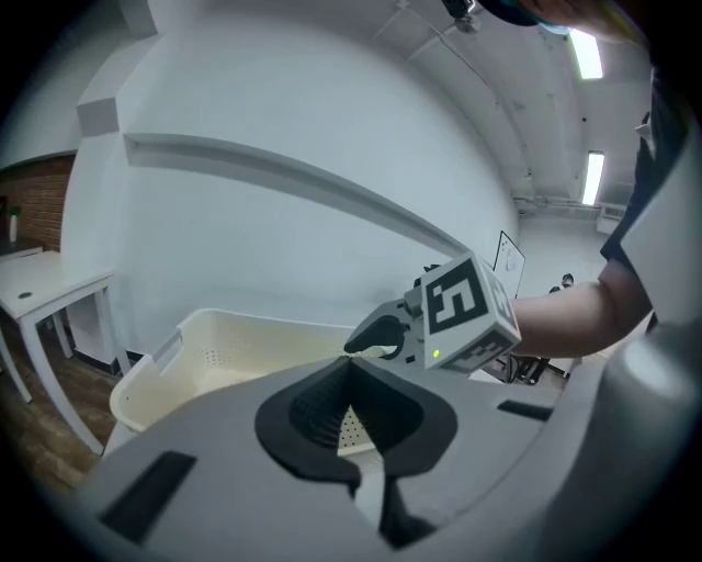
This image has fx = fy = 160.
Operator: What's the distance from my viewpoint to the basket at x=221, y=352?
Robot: About 274mm
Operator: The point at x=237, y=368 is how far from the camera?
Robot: About 289mm
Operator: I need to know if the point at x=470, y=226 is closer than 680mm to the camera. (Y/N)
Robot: N
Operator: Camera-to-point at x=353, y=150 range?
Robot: About 873mm
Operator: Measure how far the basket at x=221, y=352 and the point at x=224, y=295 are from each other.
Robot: About 767mm
